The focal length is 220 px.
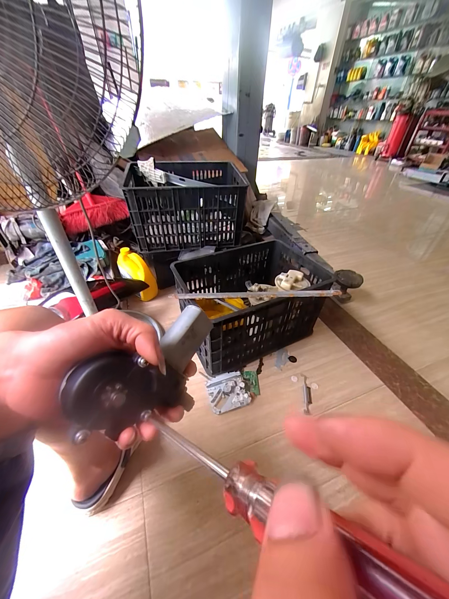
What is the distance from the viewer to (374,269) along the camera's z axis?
1.339m

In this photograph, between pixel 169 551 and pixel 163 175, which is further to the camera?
pixel 163 175

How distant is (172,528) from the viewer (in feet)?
1.634

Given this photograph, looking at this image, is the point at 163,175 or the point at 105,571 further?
the point at 163,175

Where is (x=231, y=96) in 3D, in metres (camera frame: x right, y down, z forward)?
(0.042, -1.192, 1.312)

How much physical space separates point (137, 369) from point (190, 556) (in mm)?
547

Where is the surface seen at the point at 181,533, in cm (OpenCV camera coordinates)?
(-9.4, 51.5, 49.2)

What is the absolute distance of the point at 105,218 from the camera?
1.149 metres

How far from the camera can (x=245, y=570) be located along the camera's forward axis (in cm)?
44.8

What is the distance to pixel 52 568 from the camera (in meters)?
0.440

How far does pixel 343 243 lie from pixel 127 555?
192.1cm

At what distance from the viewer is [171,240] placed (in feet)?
3.195

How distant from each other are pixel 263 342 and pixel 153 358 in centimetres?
66.6

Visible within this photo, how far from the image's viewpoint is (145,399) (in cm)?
19.9

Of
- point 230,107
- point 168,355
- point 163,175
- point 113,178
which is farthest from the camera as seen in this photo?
point 230,107

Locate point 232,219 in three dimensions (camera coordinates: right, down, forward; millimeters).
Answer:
(36, -345, 961)

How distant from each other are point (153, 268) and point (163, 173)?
17.78 inches

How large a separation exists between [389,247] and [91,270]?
1.753 metres

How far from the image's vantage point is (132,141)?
1.076ft

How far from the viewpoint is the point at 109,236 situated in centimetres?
120.2

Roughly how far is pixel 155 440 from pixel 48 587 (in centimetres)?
28.8

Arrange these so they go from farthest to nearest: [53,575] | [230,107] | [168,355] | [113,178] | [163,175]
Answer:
1. [230,107]
2. [113,178]
3. [163,175]
4. [53,575]
5. [168,355]

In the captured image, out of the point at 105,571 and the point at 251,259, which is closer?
the point at 105,571
